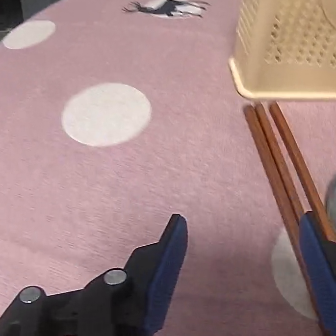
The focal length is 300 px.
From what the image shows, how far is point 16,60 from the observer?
0.918 ft

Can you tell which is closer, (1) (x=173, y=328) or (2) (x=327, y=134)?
(1) (x=173, y=328)

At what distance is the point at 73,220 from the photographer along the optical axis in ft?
0.561

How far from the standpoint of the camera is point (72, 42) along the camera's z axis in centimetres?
29.6

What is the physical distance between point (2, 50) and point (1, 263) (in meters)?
0.255

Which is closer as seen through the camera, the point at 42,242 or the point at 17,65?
the point at 42,242

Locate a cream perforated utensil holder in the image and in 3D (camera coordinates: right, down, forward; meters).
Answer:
[321, 9], at (0.099, -0.108, 0.164)

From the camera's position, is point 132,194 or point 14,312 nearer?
point 14,312

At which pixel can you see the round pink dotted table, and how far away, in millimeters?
(95,58), 273 millimeters

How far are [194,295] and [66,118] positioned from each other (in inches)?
6.20

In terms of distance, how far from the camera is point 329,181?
7.08 inches

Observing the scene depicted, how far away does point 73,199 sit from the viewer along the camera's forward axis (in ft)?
0.590

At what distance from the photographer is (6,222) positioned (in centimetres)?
17.0

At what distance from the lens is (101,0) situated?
1.209 ft

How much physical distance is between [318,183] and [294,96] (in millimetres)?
86

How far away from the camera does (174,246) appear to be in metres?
0.104

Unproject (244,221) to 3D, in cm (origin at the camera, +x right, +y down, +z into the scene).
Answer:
(4.3, 3.1, 16.7)

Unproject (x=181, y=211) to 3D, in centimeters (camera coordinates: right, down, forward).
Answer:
(0.7, 2.5, 17.3)

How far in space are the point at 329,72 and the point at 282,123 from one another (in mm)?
63
